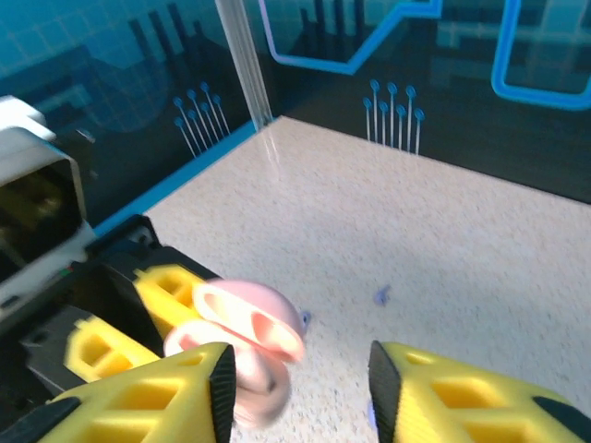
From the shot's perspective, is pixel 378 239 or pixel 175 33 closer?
pixel 378 239

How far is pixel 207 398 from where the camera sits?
68 mm

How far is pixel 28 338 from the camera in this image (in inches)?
5.27

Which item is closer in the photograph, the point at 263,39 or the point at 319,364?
the point at 319,364

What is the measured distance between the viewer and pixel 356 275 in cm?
52.7

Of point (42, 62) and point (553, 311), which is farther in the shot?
point (42, 62)

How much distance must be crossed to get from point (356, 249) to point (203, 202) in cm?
33.3

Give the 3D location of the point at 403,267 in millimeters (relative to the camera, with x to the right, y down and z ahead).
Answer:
(153, 60, 521)

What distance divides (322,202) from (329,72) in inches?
10.95

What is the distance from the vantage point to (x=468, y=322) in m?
0.444

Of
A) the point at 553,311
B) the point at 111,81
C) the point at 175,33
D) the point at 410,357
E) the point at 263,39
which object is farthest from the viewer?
the point at 263,39

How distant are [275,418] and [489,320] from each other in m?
0.404

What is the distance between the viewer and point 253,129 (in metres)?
0.946

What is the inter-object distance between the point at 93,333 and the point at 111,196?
27.64 inches

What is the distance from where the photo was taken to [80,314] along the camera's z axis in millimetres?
139

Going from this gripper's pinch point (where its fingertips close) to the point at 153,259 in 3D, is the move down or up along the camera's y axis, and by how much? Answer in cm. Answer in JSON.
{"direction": "up", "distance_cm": 1.9}

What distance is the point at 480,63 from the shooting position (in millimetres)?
524

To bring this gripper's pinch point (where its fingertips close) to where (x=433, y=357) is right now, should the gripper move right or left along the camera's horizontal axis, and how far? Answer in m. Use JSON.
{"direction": "right", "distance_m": 0.028}

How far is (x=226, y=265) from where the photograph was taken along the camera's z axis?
23.20 inches

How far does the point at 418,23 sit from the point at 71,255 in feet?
1.909

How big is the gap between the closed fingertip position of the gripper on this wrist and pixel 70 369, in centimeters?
8.4

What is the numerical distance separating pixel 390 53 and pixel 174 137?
0.486m

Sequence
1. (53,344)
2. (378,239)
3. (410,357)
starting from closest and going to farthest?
1. (410,357)
2. (53,344)
3. (378,239)

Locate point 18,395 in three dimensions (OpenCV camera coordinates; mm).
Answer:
(-112, 69, 144)

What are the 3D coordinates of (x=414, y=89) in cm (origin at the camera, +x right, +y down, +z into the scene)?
(20.3, -23.6, 62.2)

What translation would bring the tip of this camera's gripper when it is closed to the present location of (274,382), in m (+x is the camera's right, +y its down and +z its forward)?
(-0.009, 0.018, 0.028)

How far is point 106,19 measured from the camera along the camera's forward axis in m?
0.629
